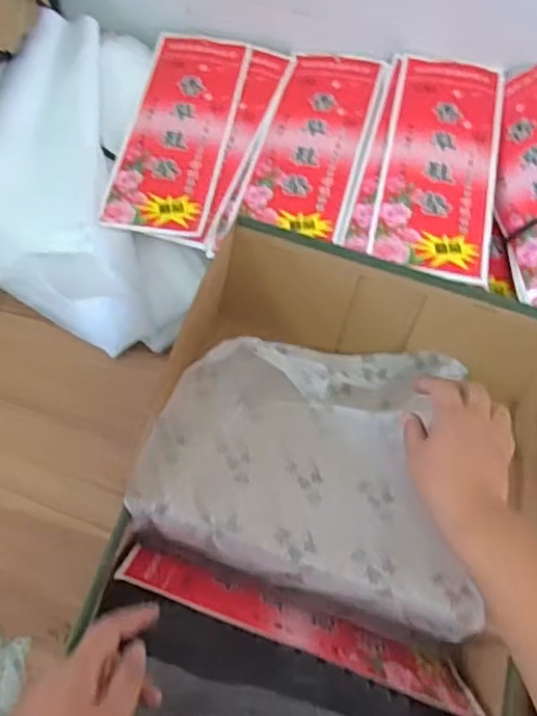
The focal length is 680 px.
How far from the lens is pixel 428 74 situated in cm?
79.2

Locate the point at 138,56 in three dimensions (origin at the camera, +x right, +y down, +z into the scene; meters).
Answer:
(-0.163, -0.378, 0.834)

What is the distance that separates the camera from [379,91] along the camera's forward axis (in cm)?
79.3

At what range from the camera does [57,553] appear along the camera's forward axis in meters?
0.66

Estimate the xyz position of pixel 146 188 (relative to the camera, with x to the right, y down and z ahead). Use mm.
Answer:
(-136, -189, 751)

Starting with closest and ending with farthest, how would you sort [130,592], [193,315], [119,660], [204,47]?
[119,660]
[130,592]
[193,315]
[204,47]

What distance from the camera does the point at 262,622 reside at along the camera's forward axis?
560mm

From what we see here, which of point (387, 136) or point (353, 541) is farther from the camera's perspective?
point (387, 136)

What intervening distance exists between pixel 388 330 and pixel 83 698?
42.0 centimetres

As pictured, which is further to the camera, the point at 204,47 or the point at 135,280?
the point at 204,47

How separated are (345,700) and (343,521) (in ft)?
0.43

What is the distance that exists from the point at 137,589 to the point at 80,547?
0.13 m

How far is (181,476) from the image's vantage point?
571 millimetres

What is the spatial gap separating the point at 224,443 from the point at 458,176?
0.39m

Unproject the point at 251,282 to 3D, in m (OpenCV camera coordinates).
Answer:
(-0.017, -0.076, 0.685)

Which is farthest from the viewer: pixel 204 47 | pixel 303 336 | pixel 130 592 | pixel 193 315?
pixel 204 47

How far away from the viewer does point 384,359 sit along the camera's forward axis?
696 mm

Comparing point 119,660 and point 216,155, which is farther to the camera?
point 216,155

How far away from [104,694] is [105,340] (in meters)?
0.37

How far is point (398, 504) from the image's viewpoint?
0.60 meters

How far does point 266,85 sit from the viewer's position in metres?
0.82

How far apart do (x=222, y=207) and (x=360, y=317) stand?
0.648ft

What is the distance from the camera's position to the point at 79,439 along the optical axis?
70.3cm
